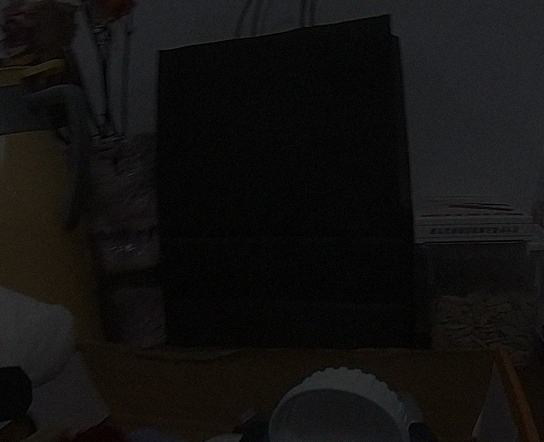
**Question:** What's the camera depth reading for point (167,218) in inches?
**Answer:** 21.8 inches.

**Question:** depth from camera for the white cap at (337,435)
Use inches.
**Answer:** 5.1 inches.

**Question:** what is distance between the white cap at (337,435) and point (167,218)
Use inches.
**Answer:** 17.5 inches.

